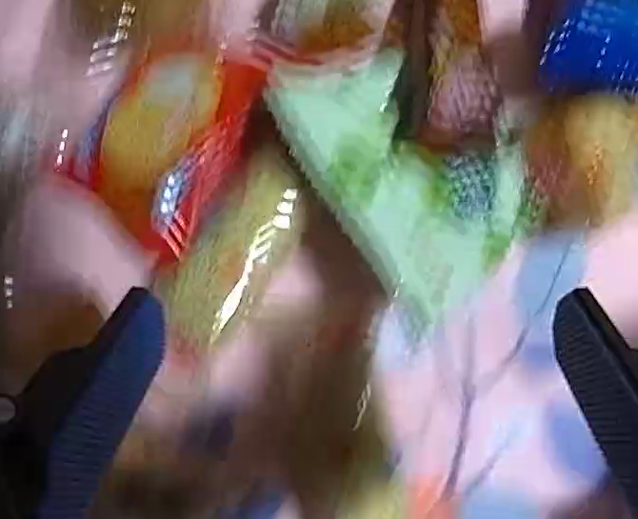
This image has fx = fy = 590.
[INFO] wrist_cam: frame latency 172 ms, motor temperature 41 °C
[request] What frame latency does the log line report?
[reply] 172 ms
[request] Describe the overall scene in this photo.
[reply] A blurry close-up shows a jumble of shiny, colourful packages, including a red one and a pale green one. Part of the background is pale pink with bluish spots. Two dark gripper fingers reach in from the left and right edges.
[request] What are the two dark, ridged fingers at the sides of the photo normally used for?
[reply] They are used to grip and pick up objects.
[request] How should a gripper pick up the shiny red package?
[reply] Gently, without crushing it.
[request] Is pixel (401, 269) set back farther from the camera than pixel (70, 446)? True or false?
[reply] true
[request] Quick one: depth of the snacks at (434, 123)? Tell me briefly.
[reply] Looks like 6.8 inches.
